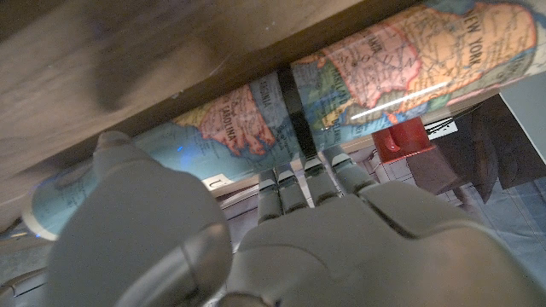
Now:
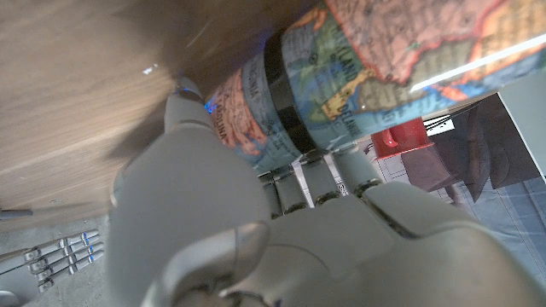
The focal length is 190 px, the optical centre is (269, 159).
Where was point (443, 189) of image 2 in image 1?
[451, 191]
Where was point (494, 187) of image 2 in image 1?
[504, 187]
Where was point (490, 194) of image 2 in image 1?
[501, 195]
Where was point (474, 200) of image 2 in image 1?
[484, 202]
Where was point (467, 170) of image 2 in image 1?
[474, 171]
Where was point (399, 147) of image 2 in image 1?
[402, 152]
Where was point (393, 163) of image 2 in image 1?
[399, 167]
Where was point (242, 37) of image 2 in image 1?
[255, 64]
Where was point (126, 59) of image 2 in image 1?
[160, 87]
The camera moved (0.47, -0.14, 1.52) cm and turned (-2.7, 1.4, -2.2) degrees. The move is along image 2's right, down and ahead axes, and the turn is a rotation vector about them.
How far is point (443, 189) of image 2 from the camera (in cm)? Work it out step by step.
Same point in image 1: (451, 191)
Lens distortion: small
Without the rotation = (451, 191) rotated by (2.7, -1.4, 2.2) degrees = (440, 188)
Disparity in x = 440 - 443 = -3 px, too small to triangulate
Depth by eye ~ 64.6 cm
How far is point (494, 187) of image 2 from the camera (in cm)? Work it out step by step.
Same point in image 1: (504, 187)
Lens distortion: small
Without the rotation = (504, 187) rotated by (2.7, -1.4, 2.2) degrees = (490, 186)
Disparity in x = 490 - 494 = -4 px, too small to triangulate
Depth by eye ~ 62.3 cm
